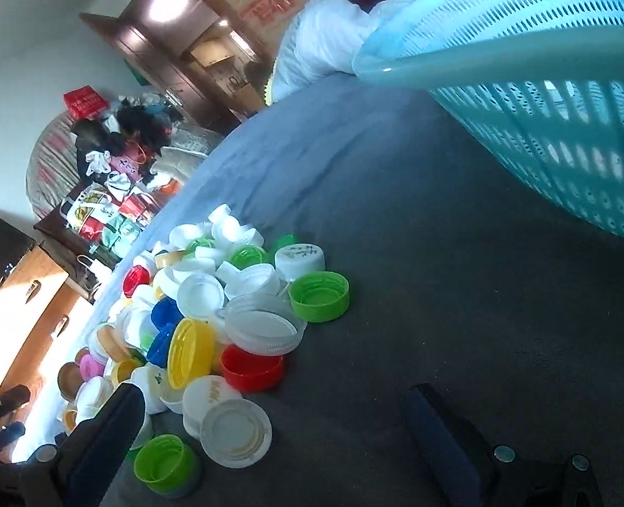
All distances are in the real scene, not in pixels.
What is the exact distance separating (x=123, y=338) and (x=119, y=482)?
118mm

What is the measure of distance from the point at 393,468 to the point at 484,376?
4.3cm

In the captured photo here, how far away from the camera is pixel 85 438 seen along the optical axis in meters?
0.057

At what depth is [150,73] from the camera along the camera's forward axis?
5.840ft

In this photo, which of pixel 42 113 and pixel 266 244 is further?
pixel 42 113

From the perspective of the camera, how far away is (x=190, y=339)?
15.1cm

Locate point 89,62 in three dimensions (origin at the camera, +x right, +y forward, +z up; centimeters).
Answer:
(-159.2, 162.3, 155.6)

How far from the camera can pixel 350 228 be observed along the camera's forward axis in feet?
0.682

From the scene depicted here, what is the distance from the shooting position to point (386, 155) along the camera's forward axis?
0.265m

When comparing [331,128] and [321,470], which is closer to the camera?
[321,470]

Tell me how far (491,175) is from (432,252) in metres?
0.072

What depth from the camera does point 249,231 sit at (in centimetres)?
26.3

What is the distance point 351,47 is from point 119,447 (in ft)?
2.070

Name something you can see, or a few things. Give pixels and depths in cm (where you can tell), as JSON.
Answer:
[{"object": "white cap", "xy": [236, 432], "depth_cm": 11.2}, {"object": "lime-green cap", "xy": [162, 464], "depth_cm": 11.3}, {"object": "basket", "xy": [562, 95]}]

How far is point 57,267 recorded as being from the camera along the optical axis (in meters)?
0.912

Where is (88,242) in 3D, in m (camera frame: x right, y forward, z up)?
(-1.108, 1.292, 0.090)

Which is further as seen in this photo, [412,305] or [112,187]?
[112,187]

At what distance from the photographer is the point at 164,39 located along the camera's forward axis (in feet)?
7.430
